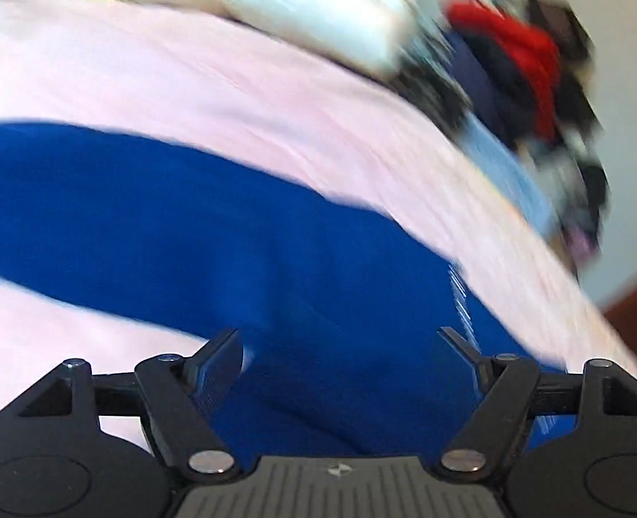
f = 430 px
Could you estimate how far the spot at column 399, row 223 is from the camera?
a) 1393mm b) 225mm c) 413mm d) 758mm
c
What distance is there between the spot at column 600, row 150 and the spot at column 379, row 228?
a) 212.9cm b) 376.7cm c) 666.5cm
a
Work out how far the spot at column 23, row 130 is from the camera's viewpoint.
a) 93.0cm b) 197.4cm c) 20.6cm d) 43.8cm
c
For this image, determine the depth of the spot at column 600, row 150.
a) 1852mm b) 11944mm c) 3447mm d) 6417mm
a
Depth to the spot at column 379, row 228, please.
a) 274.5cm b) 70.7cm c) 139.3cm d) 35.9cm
d
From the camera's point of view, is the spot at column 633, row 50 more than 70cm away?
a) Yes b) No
a
